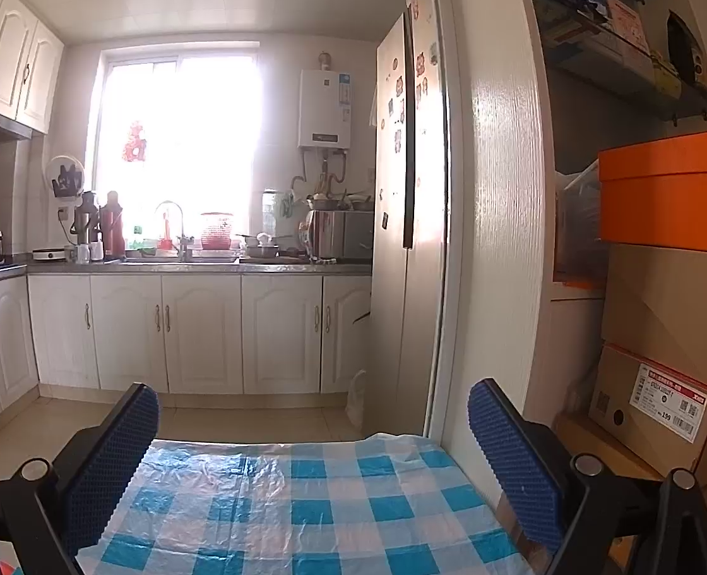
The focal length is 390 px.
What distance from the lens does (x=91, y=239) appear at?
6.314 feet

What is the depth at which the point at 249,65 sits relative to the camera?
2246 mm

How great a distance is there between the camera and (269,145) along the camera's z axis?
2.262 m

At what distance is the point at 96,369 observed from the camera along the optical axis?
1714mm

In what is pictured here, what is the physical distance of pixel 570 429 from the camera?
0.435m

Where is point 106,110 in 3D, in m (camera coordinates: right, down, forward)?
(-1.648, -1.204, 2.041)

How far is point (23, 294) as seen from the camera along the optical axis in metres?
1.516

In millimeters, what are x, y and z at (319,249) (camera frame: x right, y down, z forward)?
(-179, -200, 2061)

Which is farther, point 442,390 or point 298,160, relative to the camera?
point 298,160

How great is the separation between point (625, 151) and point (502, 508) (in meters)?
0.498

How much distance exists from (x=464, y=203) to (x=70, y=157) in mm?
2431

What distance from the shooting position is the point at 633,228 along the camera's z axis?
363 millimetres

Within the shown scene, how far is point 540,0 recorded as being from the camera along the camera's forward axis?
0.420 m

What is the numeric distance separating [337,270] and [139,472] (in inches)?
60.31

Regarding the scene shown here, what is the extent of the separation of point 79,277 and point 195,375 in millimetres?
806

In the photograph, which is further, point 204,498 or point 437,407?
point 437,407

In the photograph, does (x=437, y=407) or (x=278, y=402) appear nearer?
(x=437, y=407)

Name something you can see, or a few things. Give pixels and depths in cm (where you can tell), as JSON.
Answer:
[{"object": "orange box", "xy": [694, 194]}, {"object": "blue-and-white checked plastic cloth", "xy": [315, 554], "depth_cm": 37.9}]
